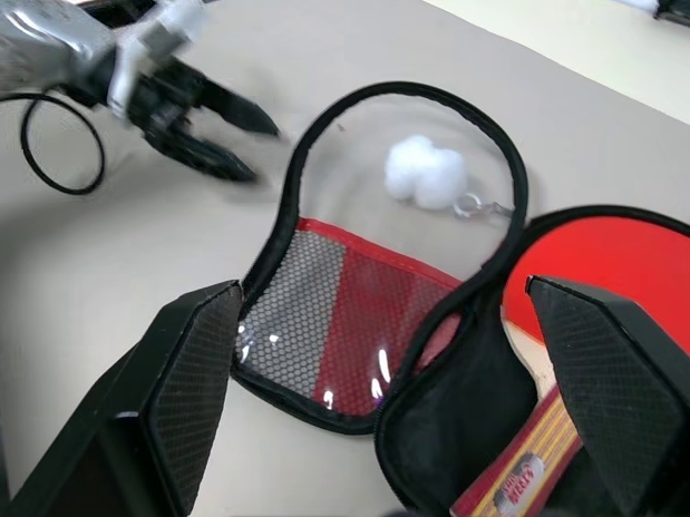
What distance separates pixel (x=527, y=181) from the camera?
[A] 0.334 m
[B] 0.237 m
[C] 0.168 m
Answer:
A
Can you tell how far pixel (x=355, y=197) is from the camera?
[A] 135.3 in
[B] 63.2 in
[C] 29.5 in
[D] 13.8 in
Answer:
D
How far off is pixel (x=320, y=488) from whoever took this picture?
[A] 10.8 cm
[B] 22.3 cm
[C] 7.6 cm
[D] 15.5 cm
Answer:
B
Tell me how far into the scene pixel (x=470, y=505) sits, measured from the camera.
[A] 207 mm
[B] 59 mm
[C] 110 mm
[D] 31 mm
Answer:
A
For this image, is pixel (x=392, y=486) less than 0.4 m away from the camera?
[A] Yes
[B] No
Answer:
A
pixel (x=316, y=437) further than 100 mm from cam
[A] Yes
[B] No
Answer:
A
